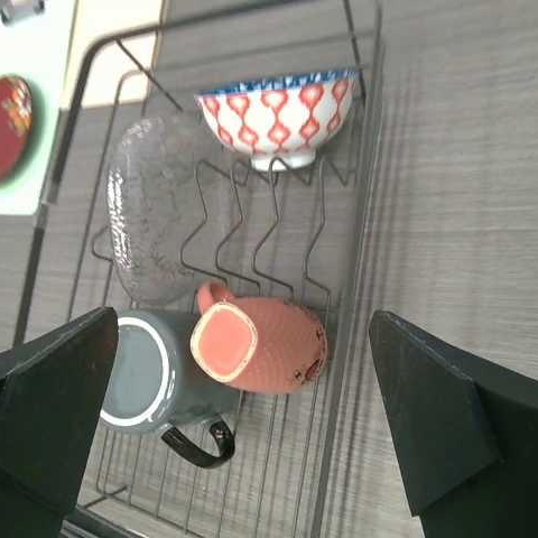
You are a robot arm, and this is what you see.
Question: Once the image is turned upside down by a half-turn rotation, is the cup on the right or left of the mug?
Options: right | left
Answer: left

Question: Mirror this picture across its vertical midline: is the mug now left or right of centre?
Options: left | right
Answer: right

